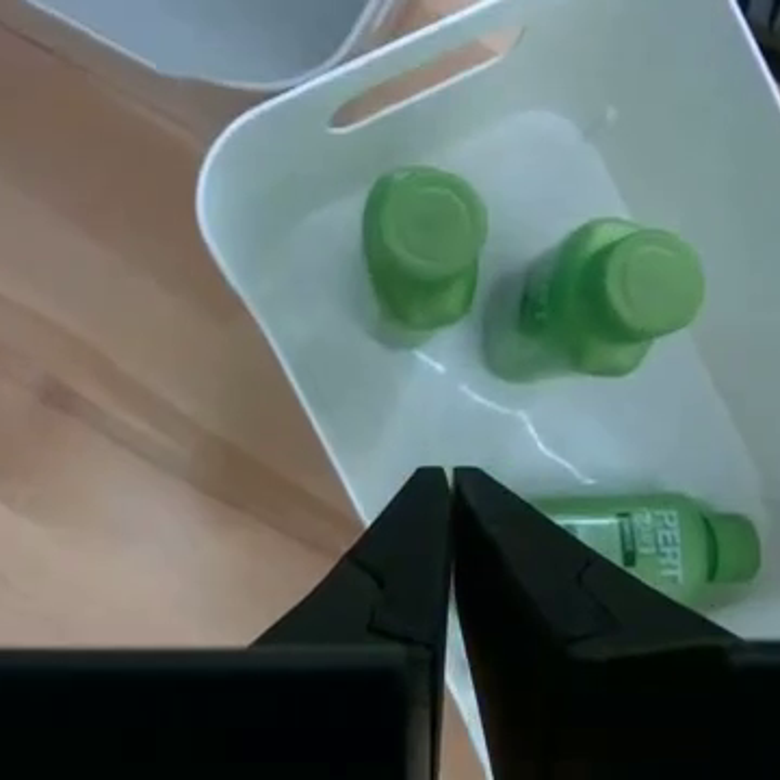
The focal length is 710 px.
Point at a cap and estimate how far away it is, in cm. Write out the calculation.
Pixel: (729, 527)
Opposite edges: (732, 514), (732, 581)
Apparent size = 581 - 514 = 67 px
Physical size ≈ 2.1 cm
Distance from the camera = focal length · physical size / apparent size = 710 · 2.1 / 67 = 22.3 cm
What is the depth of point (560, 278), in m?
0.160
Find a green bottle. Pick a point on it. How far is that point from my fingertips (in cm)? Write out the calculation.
Where the fingertips would meet: at (463, 507), depth ≈ 10.9 cm
Green bottle: at (425, 209), depth ≈ 13.8 cm
Forward = object depth - fingertip depth = 13.8 - 10.9 = 2.9 cm
Right of the fingertips ≈ -0.4 cm
Down from the fingertips ≈ -5.3 cm
Straight-line distance = √(forward² + right² + down²) = √(2.9² + (-0.4)² + (-5.3)²) = 6.1 cm
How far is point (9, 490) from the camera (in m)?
0.229
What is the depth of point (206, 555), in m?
0.234
